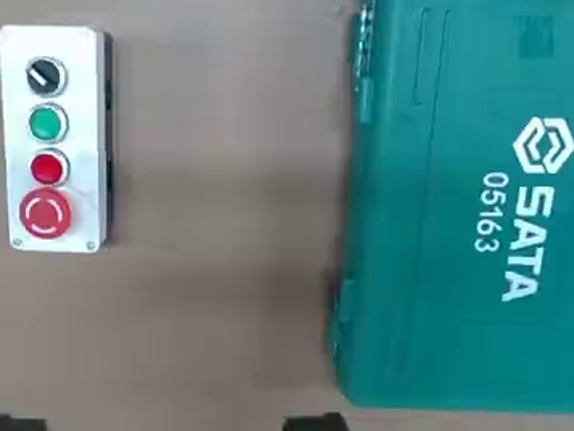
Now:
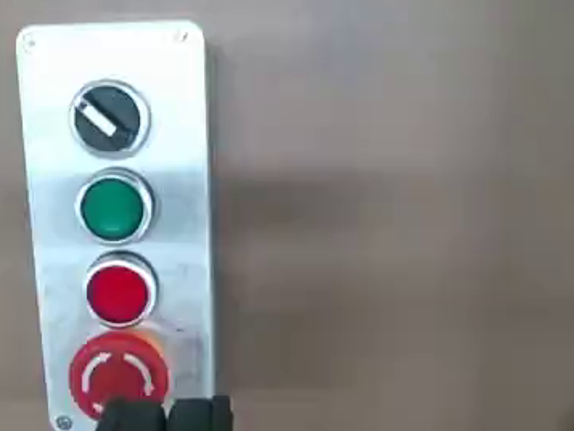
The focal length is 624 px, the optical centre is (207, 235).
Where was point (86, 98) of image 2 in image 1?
[32, 66]
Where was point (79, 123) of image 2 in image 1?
[28, 78]
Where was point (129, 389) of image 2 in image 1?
[50, 218]
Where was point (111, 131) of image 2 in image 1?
[44, 83]
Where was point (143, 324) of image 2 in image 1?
[59, 185]
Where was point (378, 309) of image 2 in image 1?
[209, 198]
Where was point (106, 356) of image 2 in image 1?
[39, 199]
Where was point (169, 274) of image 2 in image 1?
[75, 160]
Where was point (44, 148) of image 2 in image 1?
[11, 90]
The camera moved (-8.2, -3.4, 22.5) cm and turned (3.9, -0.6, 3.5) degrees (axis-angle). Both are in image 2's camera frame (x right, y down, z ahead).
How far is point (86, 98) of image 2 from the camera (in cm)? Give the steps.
In image 1: (32, 66)
Lens distortion: small
Corrected for the turn = (32, 66) rotated by (-3.9, 0.6, -3.5) degrees = (33, 122)
Shift in x = 33 − 86 = -53 px
Pixels from centre = 33 − 207 = -174 px
Depth = (focal length × move right − pixels from centre × move ahead) ÷ shift = (624 × (-8.2) − (-174) × 22.5) ÷ (-53) = (-5116.8 − (-3915)) ÷ (-53) = -1201.8 ÷ (-53) = 22.7 cm
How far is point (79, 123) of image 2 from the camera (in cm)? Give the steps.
In image 1: (28, 78)
Lens distortion: small
Corrected for the turn = (28, 78) rotated by (-3.9, 0.6, -3.5) degrees = (30, 134)
Shift in x = 30 − 79 = -49 px
Pixels from centre = 30 − 207 = -177 px
Depth = (focal length × move right − pixels from centre × move ahead) ÷ shift = (624 × (-8.2) − (-177) × 22.5) ÷ (-49) = (-5116.8 − (-3982.5)) ÷ (-49) = -1134.3 ÷ (-49) = 23.1 cm
